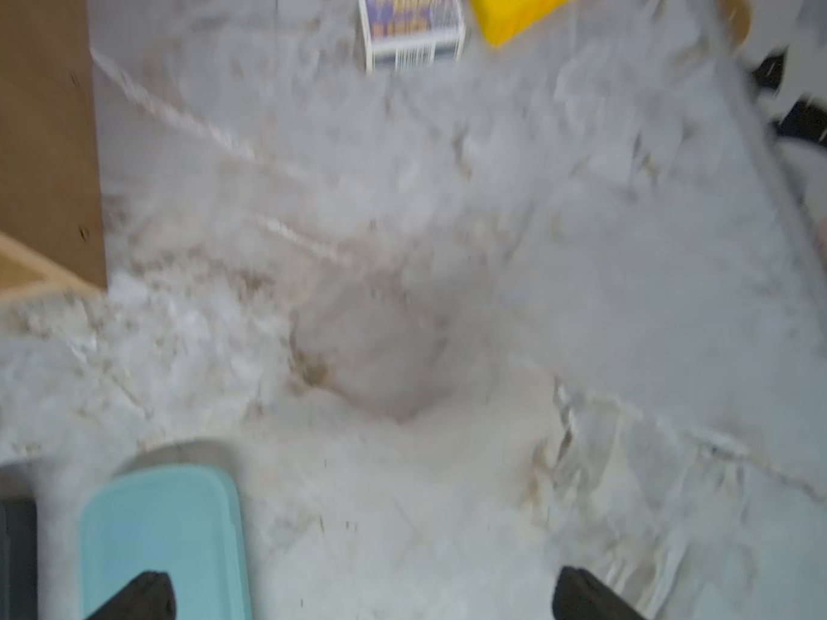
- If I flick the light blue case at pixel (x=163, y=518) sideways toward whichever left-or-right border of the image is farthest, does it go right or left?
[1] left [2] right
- 2
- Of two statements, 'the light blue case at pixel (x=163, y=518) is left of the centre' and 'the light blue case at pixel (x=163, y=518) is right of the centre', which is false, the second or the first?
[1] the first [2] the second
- 2
